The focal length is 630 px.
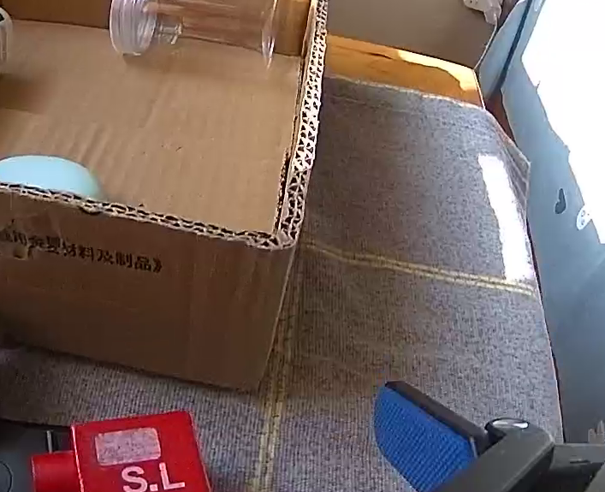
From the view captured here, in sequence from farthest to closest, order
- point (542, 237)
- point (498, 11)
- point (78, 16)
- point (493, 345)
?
point (498, 11) > point (542, 237) > point (78, 16) > point (493, 345)

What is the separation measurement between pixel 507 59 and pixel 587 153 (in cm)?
43.4

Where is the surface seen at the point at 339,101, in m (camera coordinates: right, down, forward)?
(0.024, -0.088, 0.384)

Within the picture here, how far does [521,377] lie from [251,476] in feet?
0.409

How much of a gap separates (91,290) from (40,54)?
0.726 feet

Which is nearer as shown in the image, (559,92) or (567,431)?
(567,431)

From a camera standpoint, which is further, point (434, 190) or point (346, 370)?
point (434, 190)

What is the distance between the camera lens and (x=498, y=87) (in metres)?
1.263

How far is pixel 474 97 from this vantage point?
0.429 m

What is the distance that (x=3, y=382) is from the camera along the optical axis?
210mm

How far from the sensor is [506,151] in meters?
0.396

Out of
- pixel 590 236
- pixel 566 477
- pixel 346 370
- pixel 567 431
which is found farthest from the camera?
pixel 590 236

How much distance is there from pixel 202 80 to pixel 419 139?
0.430ft

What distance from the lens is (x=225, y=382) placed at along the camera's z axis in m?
0.219

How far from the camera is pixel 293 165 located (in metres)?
0.204

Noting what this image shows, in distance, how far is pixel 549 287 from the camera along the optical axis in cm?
89.1

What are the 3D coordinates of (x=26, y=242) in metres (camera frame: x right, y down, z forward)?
(-0.081, -0.001, 0.177)

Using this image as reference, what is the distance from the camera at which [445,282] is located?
0.291 m

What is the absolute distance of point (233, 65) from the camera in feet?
1.211

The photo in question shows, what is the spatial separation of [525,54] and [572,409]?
27.75 inches

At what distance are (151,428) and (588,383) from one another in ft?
2.300

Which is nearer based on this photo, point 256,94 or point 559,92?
point 256,94

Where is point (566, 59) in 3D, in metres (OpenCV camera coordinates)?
(0.459, -0.305, 0.986)
